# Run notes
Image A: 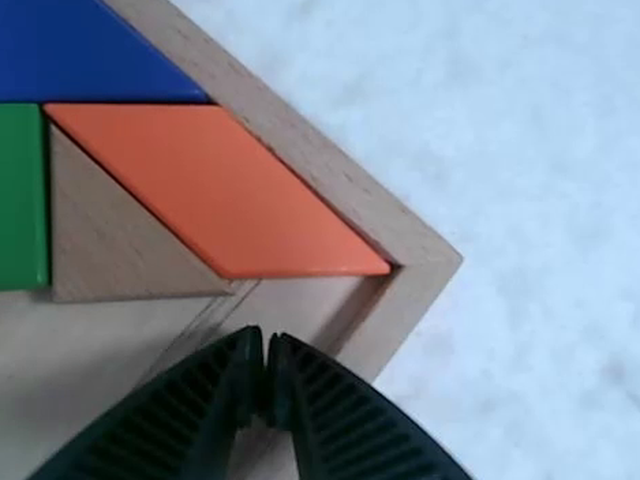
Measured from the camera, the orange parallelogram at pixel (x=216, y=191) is 117 mm away.
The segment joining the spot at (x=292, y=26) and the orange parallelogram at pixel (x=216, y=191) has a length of 41 mm.
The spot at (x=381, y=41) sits 135 mm from the camera.
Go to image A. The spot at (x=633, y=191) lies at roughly 144 mm from the camera.
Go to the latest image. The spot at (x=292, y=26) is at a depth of 131 mm.
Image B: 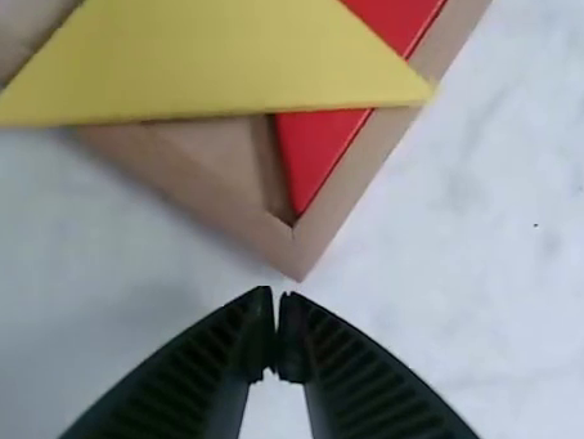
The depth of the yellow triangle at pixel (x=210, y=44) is 133 mm.
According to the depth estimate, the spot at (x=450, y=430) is 89 mm from the camera.
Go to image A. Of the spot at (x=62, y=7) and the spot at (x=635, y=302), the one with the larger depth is the spot at (x=635, y=302).
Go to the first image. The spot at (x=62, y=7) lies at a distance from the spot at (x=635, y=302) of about 134 mm.
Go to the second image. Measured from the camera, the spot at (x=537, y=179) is 143 mm away.
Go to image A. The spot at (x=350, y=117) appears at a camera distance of 132 mm.
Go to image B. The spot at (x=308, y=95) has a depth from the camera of 133 mm.
